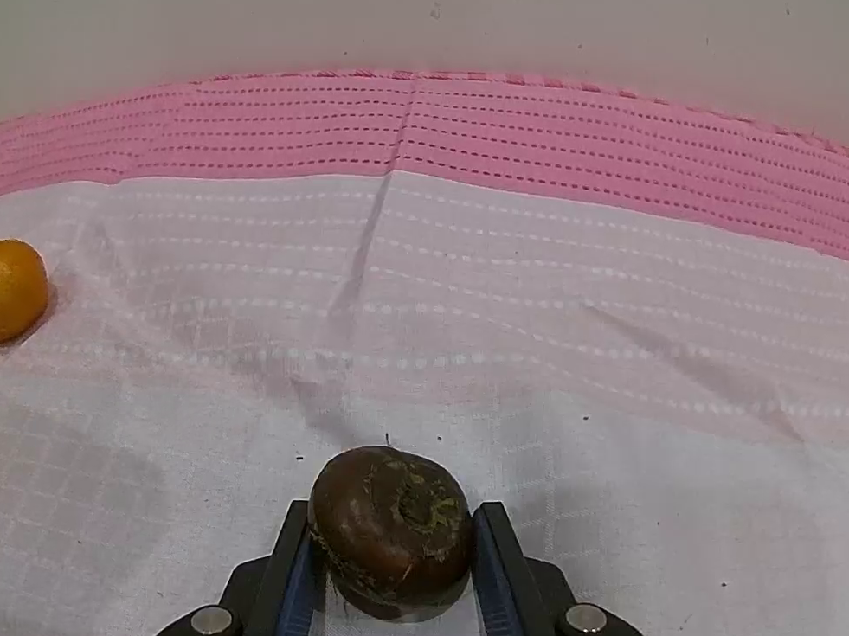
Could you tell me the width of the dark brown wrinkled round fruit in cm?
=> ~3.2 cm
